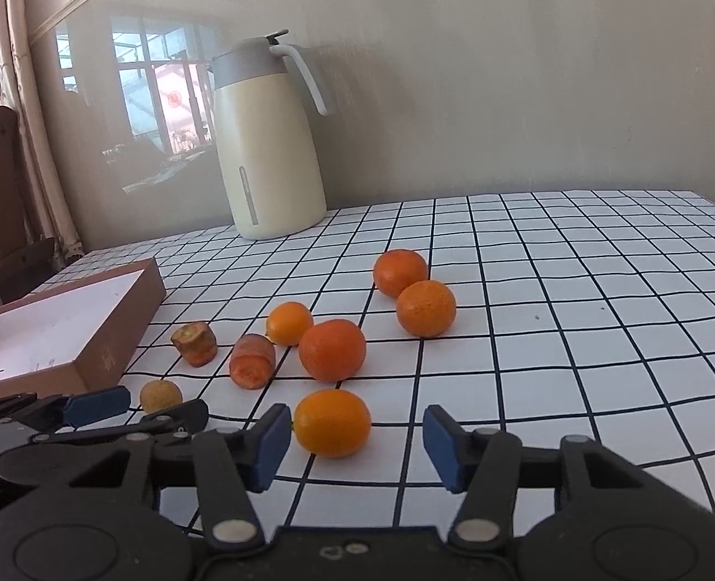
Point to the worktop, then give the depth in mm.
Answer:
(589, 327), 244 mm

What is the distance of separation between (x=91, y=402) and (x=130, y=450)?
0.156m

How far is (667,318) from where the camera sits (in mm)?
232

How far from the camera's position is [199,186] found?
680 mm

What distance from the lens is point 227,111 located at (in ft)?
1.572

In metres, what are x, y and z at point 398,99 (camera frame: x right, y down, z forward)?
(0.059, -0.279, 0.556)

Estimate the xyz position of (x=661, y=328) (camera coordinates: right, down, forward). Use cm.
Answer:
(20.5, 2.2, 22.3)

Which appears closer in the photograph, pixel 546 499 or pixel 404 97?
pixel 546 499

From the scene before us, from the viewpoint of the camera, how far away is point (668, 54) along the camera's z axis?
41.4cm

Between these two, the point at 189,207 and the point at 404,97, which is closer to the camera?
the point at 404,97

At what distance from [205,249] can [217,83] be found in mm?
234

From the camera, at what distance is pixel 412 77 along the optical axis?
53.7cm

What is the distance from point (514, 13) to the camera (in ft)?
1.506

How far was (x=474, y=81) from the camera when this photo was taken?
1.706 ft

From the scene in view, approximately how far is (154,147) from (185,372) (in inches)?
21.96

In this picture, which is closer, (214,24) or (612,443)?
(612,443)

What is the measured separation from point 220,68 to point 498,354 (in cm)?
47.6

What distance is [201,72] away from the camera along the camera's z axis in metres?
0.588
